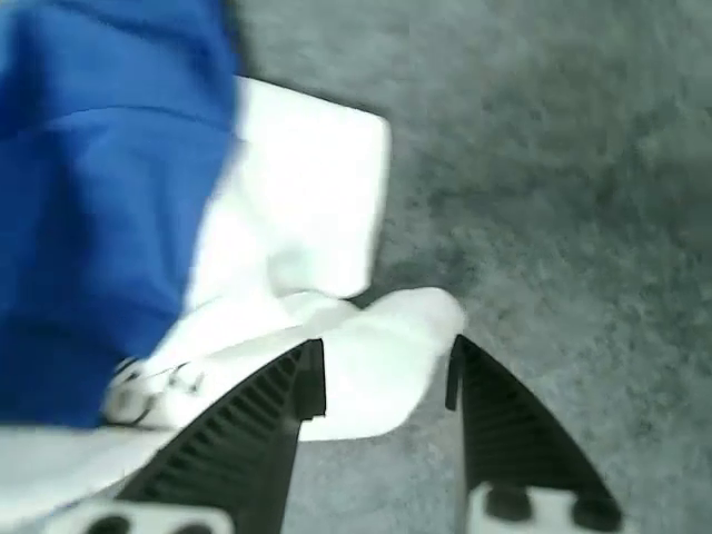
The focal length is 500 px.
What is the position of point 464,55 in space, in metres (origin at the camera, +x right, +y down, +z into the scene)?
(0.042, -0.081, 0.192)

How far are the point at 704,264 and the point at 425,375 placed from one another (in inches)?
4.32

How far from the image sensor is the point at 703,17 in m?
0.175

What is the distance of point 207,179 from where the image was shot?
197 mm

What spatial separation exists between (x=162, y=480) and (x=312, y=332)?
96 millimetres

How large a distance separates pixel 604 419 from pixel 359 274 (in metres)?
0.106

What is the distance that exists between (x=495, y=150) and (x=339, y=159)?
60mm

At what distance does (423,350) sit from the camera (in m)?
0.157

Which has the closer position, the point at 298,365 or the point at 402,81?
the point at 298,365

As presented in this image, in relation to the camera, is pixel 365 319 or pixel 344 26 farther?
pixel 344 26

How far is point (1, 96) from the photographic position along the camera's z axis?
0.173m

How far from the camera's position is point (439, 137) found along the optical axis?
7.68 inches

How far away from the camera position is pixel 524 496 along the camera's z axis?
75 millimetres

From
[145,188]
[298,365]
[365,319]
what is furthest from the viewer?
[145,188]

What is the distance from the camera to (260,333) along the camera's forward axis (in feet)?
0.589

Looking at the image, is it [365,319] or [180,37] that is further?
[180,37]

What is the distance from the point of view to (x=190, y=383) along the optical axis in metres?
0.186

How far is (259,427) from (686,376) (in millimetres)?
161

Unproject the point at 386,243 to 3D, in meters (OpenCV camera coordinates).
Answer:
(0.013, -0.010, 0.201)

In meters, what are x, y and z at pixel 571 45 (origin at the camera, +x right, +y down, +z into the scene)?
(0.080, -0.082, 0.185)

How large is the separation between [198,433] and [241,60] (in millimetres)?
167

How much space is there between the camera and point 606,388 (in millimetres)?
187

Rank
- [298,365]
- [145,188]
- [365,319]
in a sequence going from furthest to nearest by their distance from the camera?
1. [145,188]
2. [365,319]
3. [298,365]
